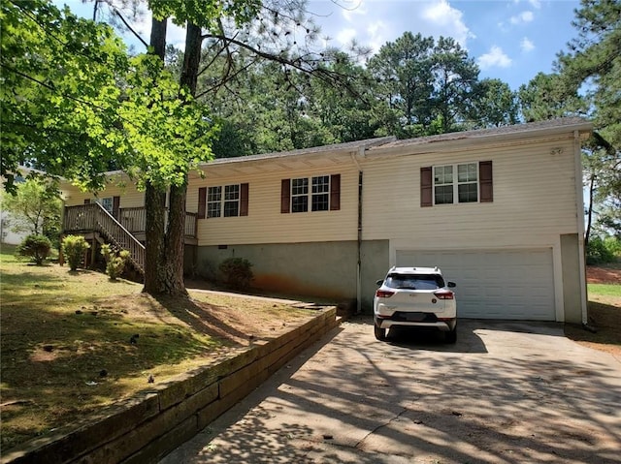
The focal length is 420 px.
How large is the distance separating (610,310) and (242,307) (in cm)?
1313

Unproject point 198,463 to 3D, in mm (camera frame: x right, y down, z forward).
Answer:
(-908, 1879, 3396)

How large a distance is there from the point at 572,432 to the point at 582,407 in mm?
1014

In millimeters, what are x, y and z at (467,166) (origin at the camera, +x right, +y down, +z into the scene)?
(4969, -2092, 13289)

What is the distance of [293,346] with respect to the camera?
24.4 feet

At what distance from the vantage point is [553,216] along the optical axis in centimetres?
1209

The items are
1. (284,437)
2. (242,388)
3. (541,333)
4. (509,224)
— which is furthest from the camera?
(509,224)

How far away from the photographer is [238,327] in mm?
7332

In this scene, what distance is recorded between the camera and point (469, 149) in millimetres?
13195

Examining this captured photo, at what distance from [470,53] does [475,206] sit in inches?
1323

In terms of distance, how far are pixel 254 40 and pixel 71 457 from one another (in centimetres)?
1054

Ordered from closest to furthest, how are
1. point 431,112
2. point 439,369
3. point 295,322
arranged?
1. point 439,369
2. point 295,322
3. point 431,112

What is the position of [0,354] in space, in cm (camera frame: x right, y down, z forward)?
(-315, 124, 425)

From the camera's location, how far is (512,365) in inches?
280

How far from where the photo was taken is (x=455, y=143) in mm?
13109

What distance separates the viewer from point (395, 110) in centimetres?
3077

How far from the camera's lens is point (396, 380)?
614 cm

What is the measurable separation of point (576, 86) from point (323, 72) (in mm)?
14136

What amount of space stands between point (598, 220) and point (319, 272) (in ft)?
97.7

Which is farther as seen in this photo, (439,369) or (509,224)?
(509,224)

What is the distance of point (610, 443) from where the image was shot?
3.90 meters

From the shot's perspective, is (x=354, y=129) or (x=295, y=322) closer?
(x=295, y=322)

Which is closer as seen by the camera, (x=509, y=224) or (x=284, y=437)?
(x=284, y=437)
